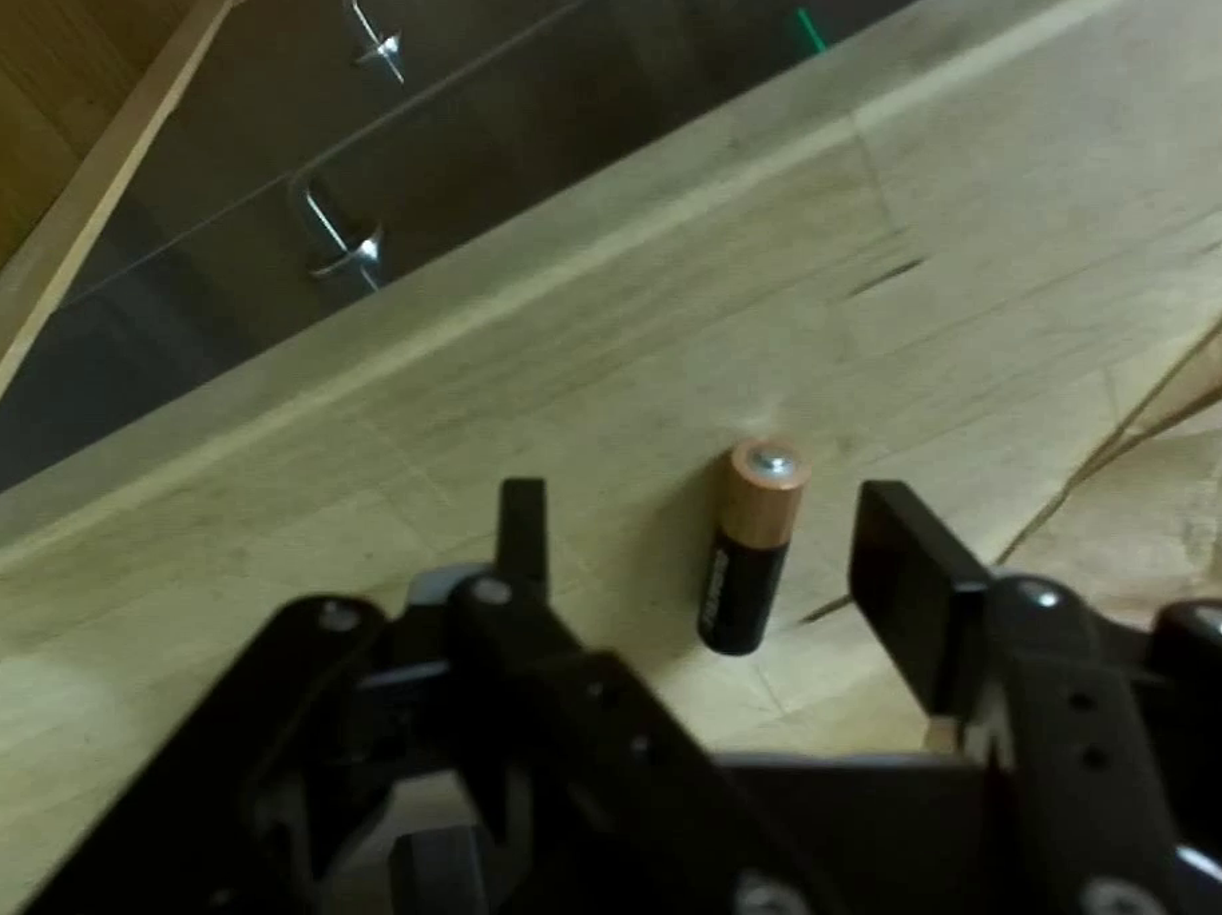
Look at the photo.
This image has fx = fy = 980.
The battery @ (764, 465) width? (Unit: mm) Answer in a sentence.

The breadth of the battery @ (764, 465) is about 13 millimetres.

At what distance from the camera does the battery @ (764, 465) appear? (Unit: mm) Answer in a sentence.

The distance between the lens and the battery @ (764, 465) is 178 millimetres.

